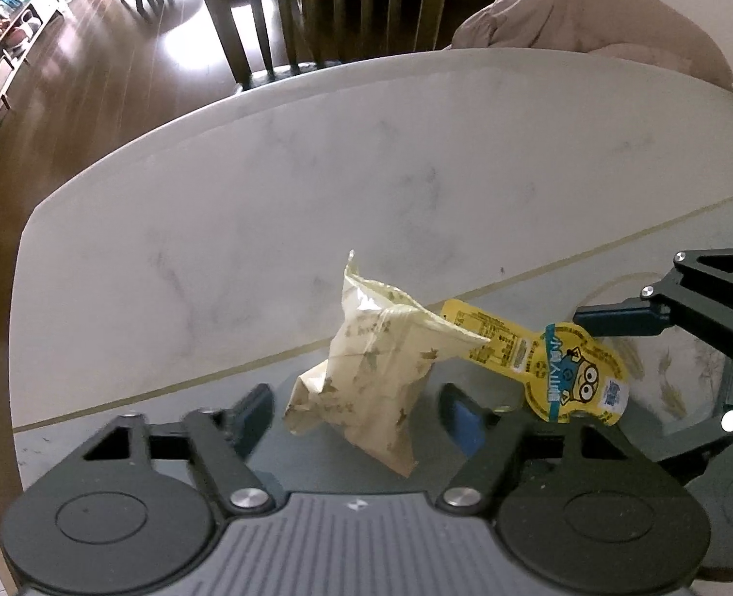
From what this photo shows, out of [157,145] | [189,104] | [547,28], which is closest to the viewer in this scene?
[157,145]

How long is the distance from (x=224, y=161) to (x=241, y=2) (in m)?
1.913

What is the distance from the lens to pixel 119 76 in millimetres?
1280

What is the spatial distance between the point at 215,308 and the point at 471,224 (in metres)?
0.148

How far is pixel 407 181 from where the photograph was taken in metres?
0.203

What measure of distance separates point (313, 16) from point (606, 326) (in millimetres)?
1712

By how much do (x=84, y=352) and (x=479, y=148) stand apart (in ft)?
0.919

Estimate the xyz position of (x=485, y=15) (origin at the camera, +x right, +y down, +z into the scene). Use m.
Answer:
(0.202, -0.468, 0.444)

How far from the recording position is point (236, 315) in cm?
18.1

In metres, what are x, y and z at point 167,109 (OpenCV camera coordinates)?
(-0.804, -0.776, 1.178)

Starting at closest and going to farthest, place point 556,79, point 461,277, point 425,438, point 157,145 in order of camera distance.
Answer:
1. point 425,438
2. point 461,277
3. point 157,145
4. point 556,79

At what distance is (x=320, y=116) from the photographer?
8.54 inches

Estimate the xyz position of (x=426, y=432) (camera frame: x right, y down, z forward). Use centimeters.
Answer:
(2.9, 6.5, 16.7)

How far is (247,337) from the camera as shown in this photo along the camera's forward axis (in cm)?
17.8

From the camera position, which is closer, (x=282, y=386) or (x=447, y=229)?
(x=282, y=386)

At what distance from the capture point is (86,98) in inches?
49.12

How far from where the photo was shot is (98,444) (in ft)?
0.219

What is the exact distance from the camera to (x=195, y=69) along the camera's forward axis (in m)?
1.247

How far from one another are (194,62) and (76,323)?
5.405ft

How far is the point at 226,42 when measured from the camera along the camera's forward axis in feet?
1.837

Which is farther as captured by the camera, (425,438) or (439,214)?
(439,214)

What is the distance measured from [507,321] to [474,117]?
0.144 m
